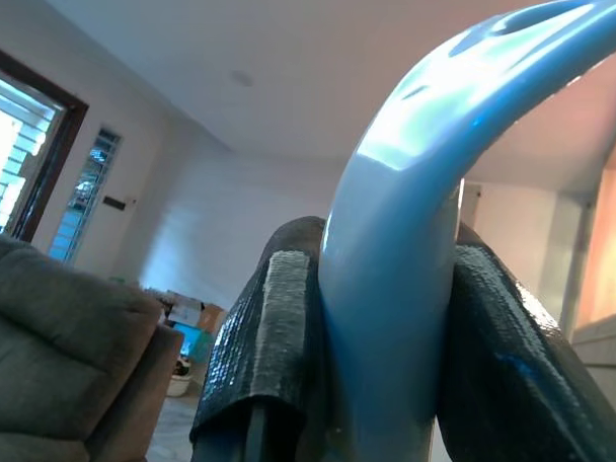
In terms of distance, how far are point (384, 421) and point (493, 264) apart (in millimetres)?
32

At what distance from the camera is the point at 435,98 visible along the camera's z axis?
0.201 ft

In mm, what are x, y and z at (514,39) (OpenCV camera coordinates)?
(31, -29, 62)

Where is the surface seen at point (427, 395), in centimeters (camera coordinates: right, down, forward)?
(2.0, 2.7, 6.8)

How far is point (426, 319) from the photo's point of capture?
0.062m

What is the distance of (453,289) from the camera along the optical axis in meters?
0.067

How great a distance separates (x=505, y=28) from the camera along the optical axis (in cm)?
6.5

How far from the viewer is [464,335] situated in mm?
63

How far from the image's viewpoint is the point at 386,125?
0.064m

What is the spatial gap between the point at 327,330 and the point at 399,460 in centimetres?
2.7

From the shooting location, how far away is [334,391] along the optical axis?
0.066 meters

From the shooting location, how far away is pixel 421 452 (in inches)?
2.83

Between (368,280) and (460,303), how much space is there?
0.055 feet

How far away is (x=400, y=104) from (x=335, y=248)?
0.025m

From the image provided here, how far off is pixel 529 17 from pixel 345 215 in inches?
1.65

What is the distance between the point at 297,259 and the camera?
0.070 metres

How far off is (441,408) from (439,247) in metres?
0.029

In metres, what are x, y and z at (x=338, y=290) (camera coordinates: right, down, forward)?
(0.005, 0.009, 0.062)
